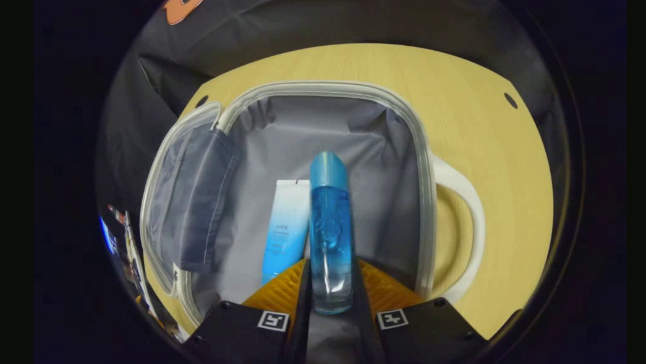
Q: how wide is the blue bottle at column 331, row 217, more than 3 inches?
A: No
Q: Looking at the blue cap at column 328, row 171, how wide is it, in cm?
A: 3.3 centimeters
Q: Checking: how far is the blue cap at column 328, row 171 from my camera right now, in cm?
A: 18.1 centimeters
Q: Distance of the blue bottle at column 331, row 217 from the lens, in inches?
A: 6.1 inches
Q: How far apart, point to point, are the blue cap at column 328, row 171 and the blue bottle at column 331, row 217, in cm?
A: 5.0 centimeters
